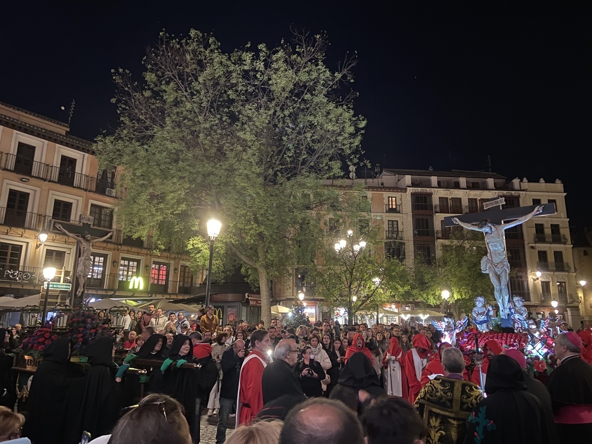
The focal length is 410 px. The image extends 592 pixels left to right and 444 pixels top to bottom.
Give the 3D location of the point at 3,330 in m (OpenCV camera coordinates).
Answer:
(-5.97, 2.22, 8.42)

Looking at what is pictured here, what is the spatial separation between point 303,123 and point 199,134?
4773mm

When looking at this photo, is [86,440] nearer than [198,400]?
Yes

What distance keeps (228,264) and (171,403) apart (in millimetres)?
20863

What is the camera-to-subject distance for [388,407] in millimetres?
2721

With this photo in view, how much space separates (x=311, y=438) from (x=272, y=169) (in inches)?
720

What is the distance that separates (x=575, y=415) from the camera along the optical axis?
452 cm

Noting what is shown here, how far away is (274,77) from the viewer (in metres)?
18.2

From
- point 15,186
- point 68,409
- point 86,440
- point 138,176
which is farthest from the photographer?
point 15,186

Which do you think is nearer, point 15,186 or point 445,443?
point 445,443

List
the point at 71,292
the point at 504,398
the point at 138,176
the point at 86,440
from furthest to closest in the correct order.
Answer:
the point at 138,176 → the point at 71,292 → the point at 504,398 → the point at 86,440

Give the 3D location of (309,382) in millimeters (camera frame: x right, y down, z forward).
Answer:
(208, 2395, 6164)

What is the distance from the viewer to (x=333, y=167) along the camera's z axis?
1881cm

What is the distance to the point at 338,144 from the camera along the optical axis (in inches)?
735

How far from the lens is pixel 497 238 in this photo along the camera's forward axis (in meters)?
16.0

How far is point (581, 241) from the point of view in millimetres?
60281

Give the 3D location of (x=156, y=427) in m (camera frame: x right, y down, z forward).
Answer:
(-0.71, 1.05, 2.11)

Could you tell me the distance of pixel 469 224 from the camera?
1714 cm

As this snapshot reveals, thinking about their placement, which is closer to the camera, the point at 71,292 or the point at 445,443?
the point at 445,443

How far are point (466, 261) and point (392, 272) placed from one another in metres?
15.1

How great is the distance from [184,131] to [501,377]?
17110 millimetres

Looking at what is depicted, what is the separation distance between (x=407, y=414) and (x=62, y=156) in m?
35.7

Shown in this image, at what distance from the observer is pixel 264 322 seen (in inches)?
693
